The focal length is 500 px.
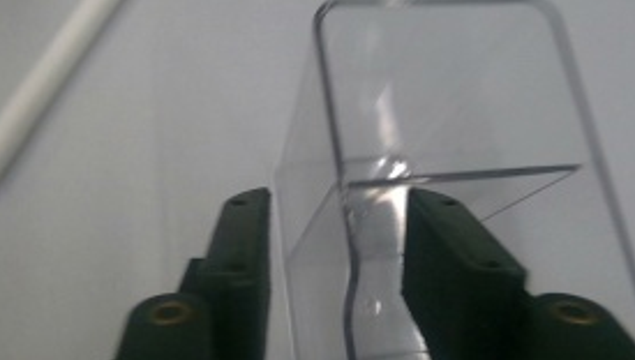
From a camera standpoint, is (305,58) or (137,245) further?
(305,58)

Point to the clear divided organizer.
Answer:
[379, 278]

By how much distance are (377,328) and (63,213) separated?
136 mm

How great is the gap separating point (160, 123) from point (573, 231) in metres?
0.188

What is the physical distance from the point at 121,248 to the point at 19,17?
113mm

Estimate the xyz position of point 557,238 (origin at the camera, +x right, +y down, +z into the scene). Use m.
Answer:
(0.106, 0.026, 0.228)

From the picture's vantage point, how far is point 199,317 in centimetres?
6.6

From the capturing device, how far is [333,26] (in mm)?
242

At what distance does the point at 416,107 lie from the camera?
236 mm

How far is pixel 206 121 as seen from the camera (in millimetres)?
213

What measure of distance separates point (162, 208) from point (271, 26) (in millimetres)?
99

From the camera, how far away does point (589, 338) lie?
0.219 ft

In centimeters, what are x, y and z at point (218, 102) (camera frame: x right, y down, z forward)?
(-4.3, -3.3, 21.7)

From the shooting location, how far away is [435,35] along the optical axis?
0.825 ft

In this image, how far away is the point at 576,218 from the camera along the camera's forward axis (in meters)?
0.234

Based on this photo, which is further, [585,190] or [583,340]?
[585,190]

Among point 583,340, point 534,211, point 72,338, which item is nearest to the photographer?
point 583,340

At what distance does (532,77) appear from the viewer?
0.838 ft
